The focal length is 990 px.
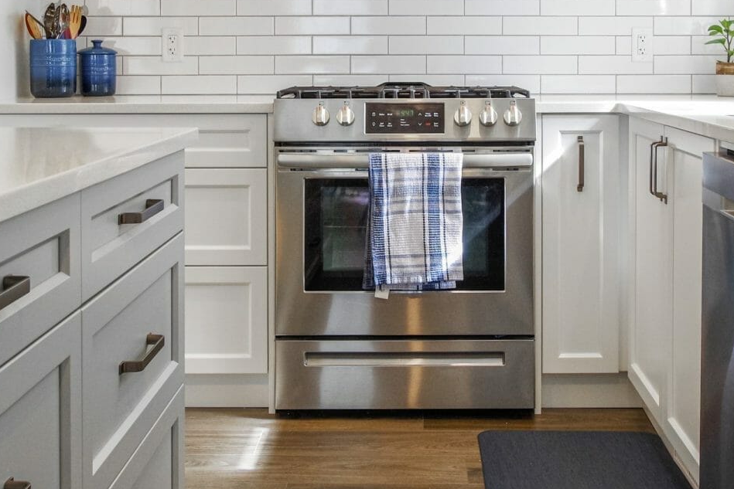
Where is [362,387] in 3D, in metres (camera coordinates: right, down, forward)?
(-0.01, 0.44, 3.11)

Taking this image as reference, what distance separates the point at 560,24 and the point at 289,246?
52.1 inches

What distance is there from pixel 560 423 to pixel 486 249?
22.6 inches

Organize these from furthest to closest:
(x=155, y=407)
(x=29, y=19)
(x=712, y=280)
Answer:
(x=29, y=19) → (x=712, y=280) → (x=155, y=407)

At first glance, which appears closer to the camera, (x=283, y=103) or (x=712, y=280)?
(x=712, y=280)

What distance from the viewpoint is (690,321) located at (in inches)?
92.2

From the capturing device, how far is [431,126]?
2979 millimetres

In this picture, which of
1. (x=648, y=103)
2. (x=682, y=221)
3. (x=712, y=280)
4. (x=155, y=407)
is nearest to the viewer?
(x=155, y=407)

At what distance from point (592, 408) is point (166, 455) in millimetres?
1765

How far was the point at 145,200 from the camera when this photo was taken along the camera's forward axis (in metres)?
1.65

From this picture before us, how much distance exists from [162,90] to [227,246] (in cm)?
80

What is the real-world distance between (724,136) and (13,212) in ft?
4.84

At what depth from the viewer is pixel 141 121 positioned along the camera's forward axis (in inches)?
121

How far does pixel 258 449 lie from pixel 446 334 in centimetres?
67

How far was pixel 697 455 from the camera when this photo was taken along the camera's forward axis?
2279mm

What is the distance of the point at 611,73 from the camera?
3.55m

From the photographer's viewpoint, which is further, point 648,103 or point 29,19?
point 29,19

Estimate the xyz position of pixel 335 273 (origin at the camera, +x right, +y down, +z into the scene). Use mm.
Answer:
(-98, 88, 3076)

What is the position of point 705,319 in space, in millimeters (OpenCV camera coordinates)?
(705, 154, 2068)

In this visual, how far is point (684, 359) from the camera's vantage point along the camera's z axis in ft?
7.89

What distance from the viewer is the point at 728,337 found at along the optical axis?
6.26 ft

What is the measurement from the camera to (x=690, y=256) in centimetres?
233
